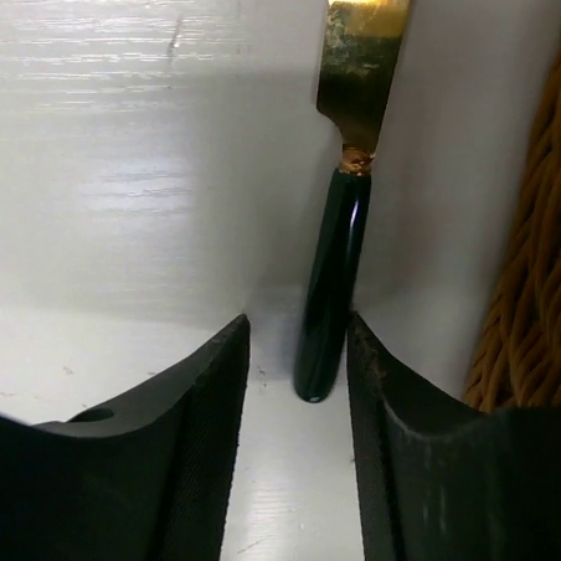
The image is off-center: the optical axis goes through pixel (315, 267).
position of the dark green handle wrt camera, x forward, y right, z down, units inches? Answer: (5.2, 0.2, 0.1)
